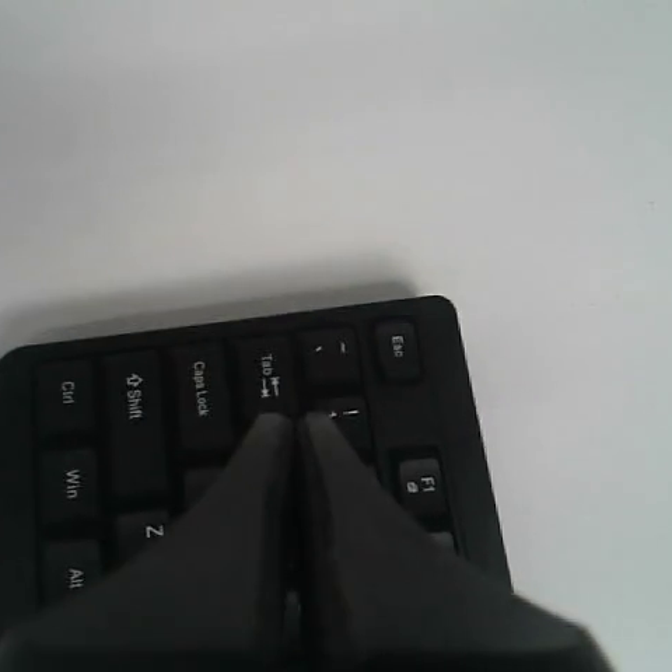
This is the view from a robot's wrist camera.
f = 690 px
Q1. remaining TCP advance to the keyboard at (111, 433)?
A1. 2.7 inches.

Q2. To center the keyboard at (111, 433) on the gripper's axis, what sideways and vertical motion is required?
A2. Left 1.9 inches, down 1.0 inches.

